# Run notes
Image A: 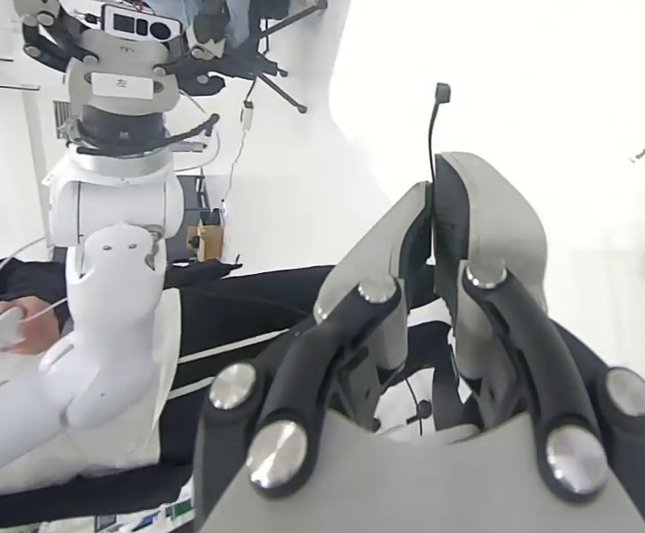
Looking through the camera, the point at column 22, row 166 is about 601.8 centimeters away.
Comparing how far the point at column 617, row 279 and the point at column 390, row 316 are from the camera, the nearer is the point at column 390, row 316.
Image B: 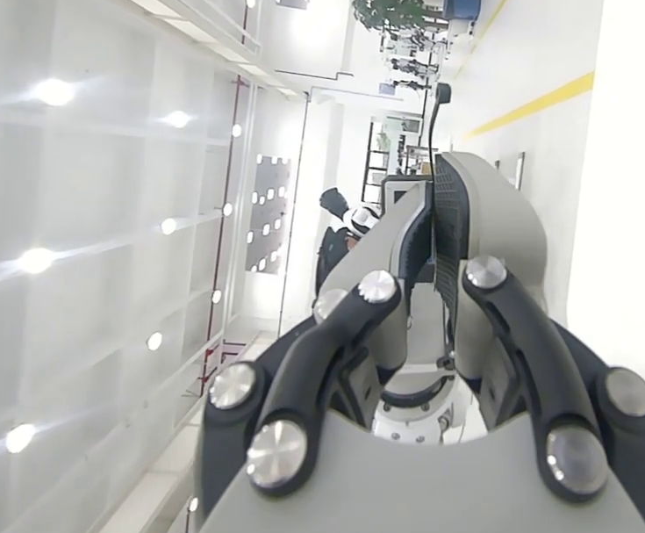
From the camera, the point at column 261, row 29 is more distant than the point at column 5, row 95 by 285.5 centimeters.
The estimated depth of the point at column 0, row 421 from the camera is 558.7 centimeters.
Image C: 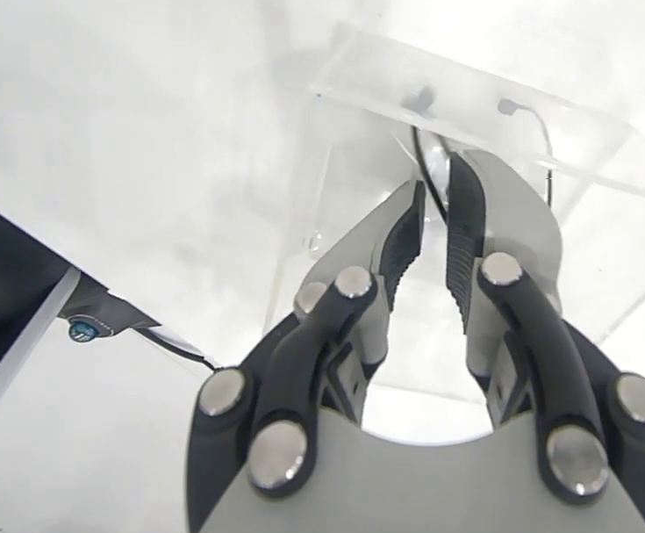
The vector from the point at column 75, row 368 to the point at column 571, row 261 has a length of 173.6 centimeters.
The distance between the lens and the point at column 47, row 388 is 176.2 centimeters.
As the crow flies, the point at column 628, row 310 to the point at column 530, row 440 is 13.2 centimeters.
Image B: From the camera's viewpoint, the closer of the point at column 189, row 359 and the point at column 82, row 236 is the point at column 82, row 236.
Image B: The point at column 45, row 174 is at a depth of 526.9 centimeters.
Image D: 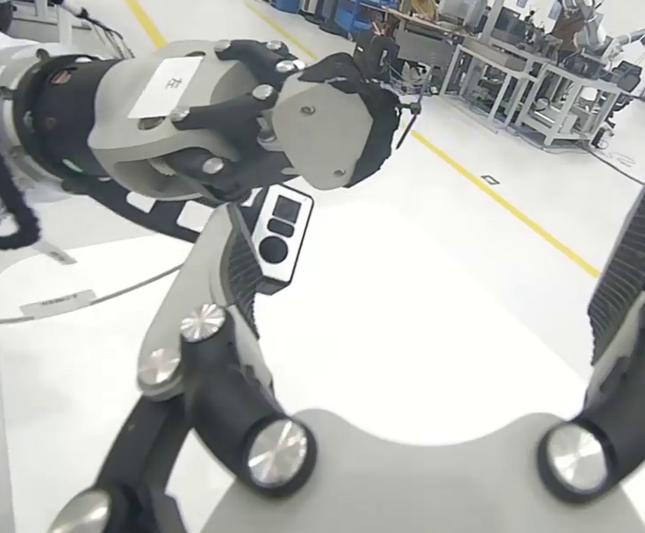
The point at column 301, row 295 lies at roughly 62.2 centimeters from the camera.
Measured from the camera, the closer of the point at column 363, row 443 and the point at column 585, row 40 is the point at column 363, row 443.
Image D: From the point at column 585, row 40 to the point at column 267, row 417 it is 430.0 centimeters.
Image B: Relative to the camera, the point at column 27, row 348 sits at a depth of 565.5 centimeters.
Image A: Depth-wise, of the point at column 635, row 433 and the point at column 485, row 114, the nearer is the point at column 635, row 433.
